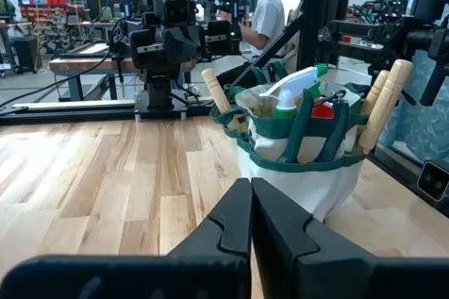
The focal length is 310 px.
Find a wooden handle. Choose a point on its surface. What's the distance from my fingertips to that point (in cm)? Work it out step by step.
Where the fingertips would meet: pixel (252, 198), depth: about 11.0 cm
Wooden handle: pixel (398, 79), depth: about 29.5 cm
Forward = object depth - fingertip depth = 29.5 - 11.0 = 18.5 cm
Right of the fingertips: about 16.0 cm
Down from the fingertips: about -8.3 cm
Total distance = sqrt(forward^2 + right^2 + down^2) = sqrt(18.5^2 + 16.0^2 + (-8.3)^2) = 25.8 cm
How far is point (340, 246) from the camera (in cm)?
6.1
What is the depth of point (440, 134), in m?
2.414
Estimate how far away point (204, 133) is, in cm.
61.8
